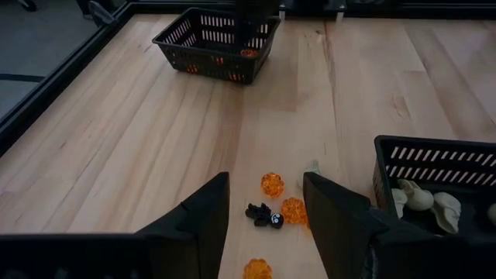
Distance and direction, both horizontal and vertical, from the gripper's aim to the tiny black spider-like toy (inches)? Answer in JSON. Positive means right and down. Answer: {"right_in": -0.1, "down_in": 3.2}
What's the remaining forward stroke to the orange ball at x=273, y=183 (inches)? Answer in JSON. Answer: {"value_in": 4.8}
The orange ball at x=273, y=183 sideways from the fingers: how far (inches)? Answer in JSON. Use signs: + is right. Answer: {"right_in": 0.5}
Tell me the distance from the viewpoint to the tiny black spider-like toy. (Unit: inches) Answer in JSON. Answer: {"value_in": 8.9}
